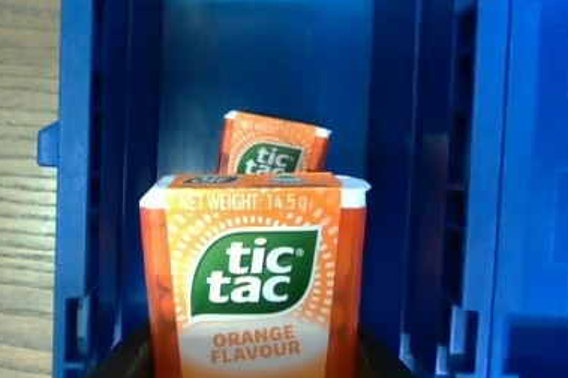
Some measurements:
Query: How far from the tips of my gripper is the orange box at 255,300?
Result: My estimate: 0.022 m.
